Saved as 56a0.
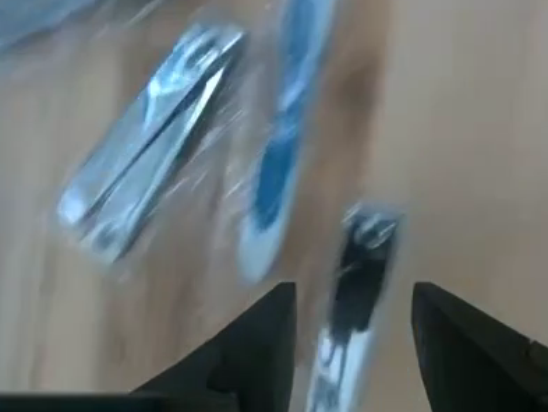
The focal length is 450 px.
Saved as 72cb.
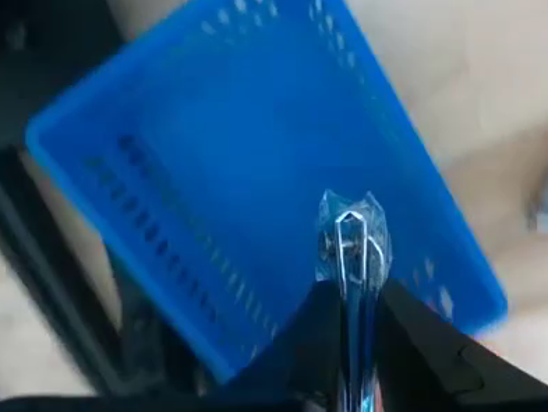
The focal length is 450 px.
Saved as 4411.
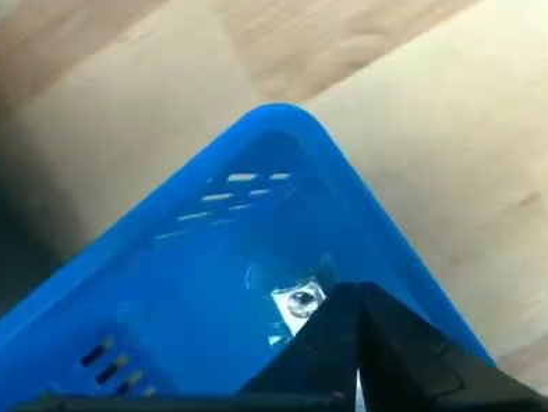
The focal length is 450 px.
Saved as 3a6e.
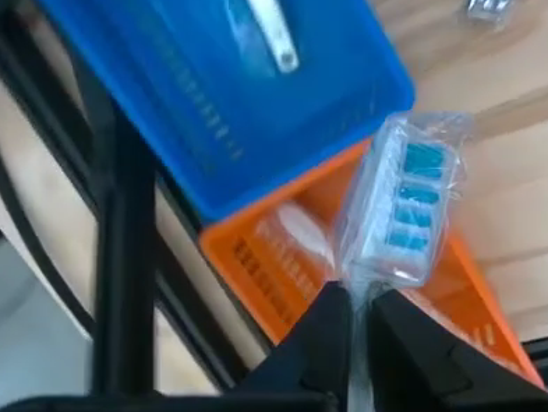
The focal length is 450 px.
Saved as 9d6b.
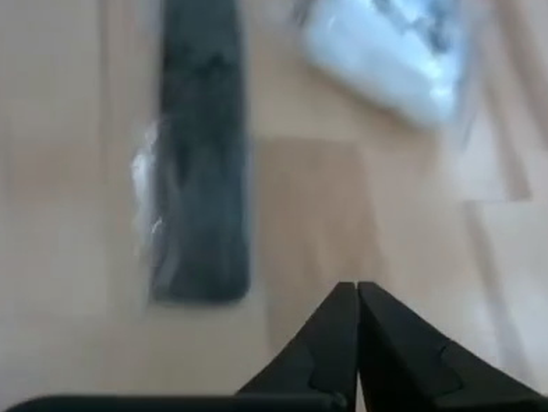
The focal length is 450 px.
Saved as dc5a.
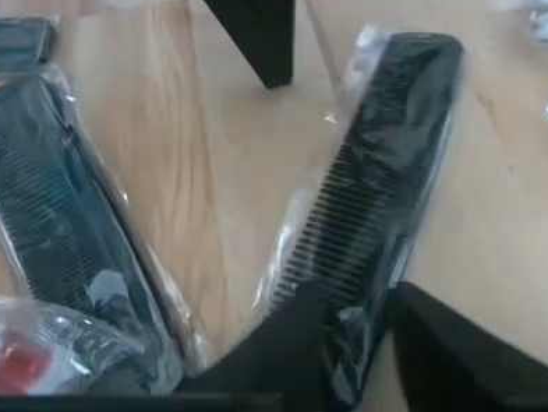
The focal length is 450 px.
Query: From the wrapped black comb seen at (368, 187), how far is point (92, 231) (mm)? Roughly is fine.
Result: 75
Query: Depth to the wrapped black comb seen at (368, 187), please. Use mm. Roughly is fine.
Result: 120
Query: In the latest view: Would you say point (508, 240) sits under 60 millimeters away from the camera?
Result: no
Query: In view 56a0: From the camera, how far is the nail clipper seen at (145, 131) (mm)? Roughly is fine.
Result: 145
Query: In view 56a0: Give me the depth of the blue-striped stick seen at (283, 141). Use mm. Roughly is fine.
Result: 141
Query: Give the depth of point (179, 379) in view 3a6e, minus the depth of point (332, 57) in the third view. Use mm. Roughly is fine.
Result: 228
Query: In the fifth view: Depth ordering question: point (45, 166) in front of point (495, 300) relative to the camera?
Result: yes
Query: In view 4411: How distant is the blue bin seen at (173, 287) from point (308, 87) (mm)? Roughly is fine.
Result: 73
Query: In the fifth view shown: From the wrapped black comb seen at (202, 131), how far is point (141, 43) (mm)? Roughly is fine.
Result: 39
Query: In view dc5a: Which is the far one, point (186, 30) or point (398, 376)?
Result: point (186, 30)
